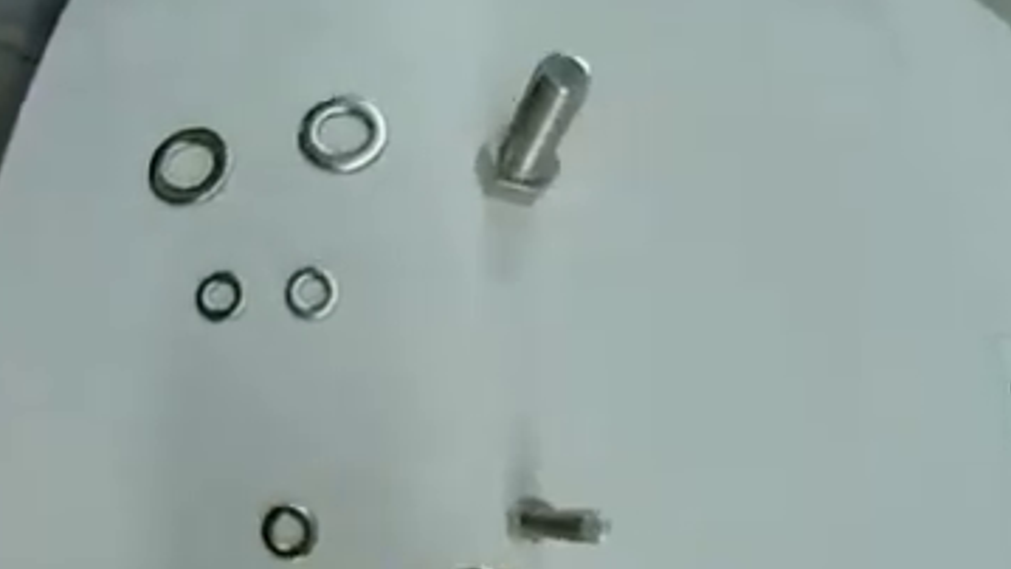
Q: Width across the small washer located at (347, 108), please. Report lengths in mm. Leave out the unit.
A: 35
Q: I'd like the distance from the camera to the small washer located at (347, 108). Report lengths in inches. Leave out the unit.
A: 9.3
